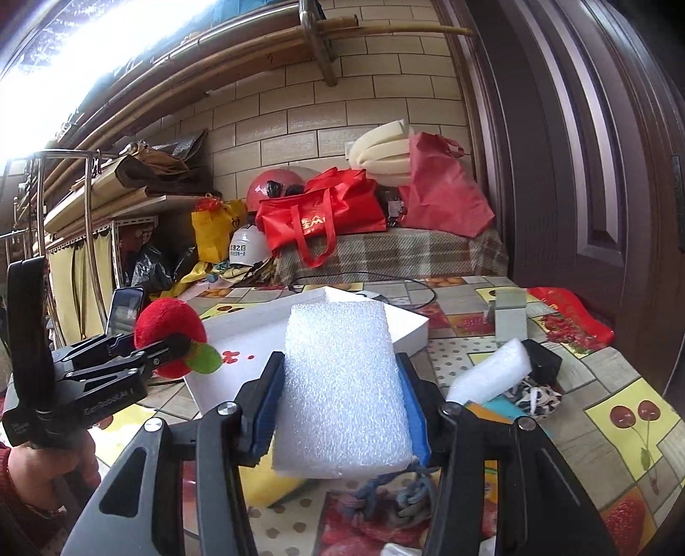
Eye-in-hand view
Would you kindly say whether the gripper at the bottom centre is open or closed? Partly open, around an object
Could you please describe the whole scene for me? A table with a fruit-patterned covering holds a white open box and assorted small items, with a gripper holding a white foam piece in front. On the left, a hand holds another gripper near a round red object with a green part. Behind the table are red bags, a yellow bag and a white helmet against a tiled wall, with a dark panelled door on the right.
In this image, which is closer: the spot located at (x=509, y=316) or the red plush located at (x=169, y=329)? red plush
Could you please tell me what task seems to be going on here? Objects on a table seem to be getting picked up and moved with hand-held grippers, possibly into or out of a white box.
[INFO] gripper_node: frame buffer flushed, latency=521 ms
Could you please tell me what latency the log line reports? 521 ms
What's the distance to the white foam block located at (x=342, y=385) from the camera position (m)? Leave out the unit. 0.103
